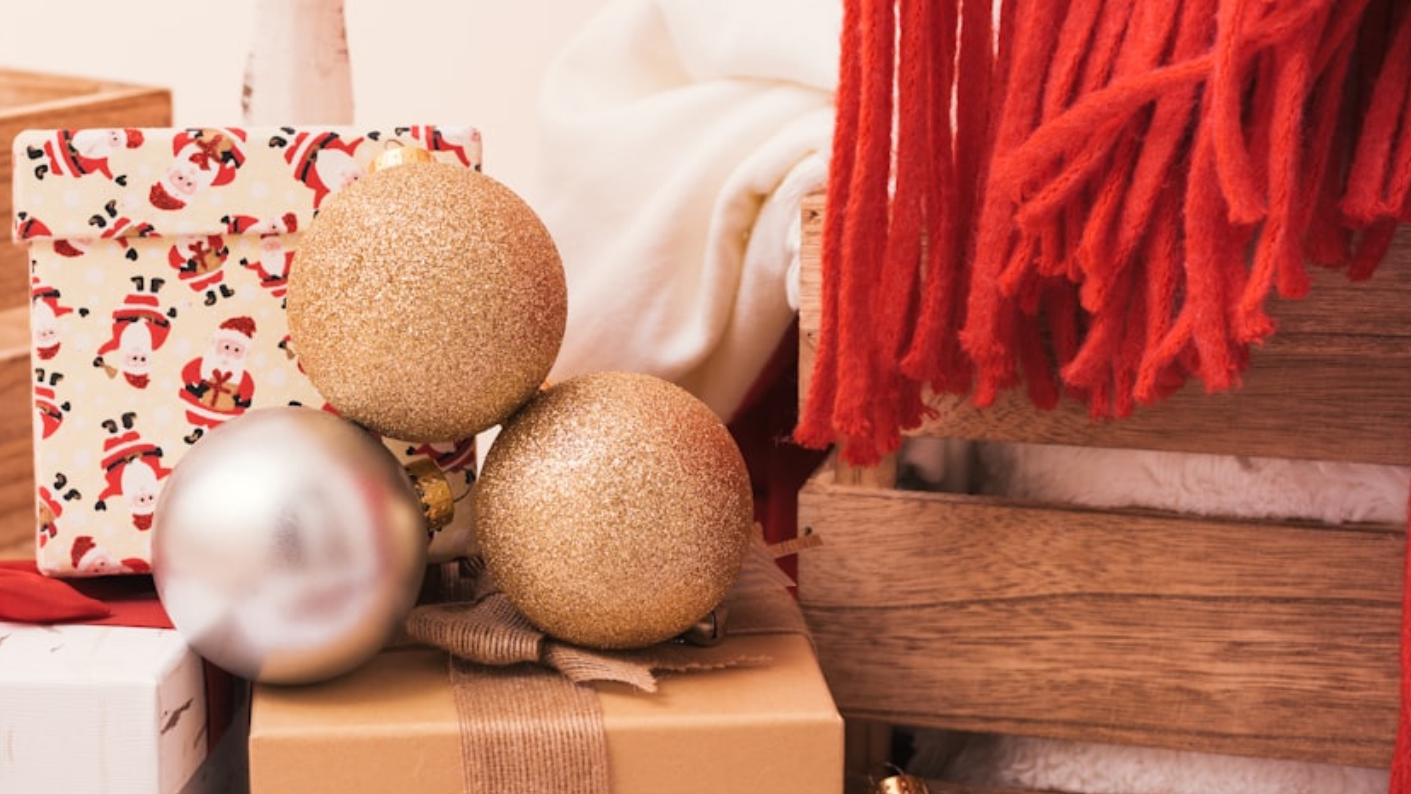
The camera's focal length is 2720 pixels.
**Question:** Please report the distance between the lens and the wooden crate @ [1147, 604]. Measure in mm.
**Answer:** About 855 mm

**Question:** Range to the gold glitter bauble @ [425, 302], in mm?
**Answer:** About 770 mm

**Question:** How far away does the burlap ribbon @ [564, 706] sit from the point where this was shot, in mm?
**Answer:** About 776 mm

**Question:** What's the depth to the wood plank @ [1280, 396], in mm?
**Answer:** About 831 mm

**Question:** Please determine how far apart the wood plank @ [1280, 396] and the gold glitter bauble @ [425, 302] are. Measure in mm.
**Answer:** About 266 mm

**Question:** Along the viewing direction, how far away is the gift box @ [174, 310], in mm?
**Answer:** About 840 mm

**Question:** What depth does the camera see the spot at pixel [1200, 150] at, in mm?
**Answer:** About 738 mm

